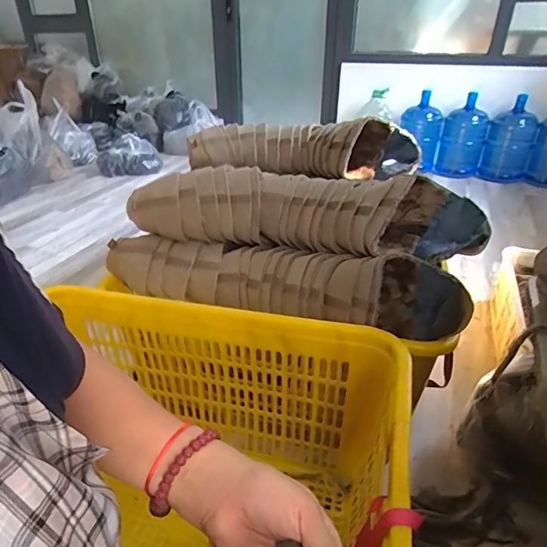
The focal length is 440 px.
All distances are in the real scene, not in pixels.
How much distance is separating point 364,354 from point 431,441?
1.638 ft

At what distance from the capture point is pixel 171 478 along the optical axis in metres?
0.299

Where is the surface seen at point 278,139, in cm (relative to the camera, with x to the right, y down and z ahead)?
(1.6, -43.5, 149.4)

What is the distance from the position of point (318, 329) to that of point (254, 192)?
36.8 centimetres

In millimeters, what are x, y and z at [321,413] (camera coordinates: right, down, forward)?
(98, 291, 895)

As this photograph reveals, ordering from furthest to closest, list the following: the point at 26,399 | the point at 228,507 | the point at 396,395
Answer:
the point at 396,395 > the point at 228,507 > the point at 26,399

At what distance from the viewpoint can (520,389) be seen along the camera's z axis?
883mm

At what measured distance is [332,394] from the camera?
0.845 m

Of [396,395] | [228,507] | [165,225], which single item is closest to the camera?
[228,507]

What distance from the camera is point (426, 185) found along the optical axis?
34.98 inches

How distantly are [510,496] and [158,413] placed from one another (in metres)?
0.975

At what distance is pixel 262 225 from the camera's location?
1021 millimetres

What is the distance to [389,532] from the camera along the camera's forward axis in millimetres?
473

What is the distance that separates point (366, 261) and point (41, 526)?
743 mm

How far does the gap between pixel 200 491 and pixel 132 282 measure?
736 millimetres

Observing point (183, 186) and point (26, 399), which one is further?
point (183, 186)

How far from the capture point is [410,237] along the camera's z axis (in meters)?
0.862

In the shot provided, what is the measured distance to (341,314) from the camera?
0.846m

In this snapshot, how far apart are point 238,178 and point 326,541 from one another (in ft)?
2.794

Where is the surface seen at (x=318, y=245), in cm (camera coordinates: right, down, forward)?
(9.4, -5.8, 95.5)

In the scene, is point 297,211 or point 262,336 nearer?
point 262,336

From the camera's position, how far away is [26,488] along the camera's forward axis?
15.1 centimetres

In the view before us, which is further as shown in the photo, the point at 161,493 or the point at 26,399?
the point at 161,493
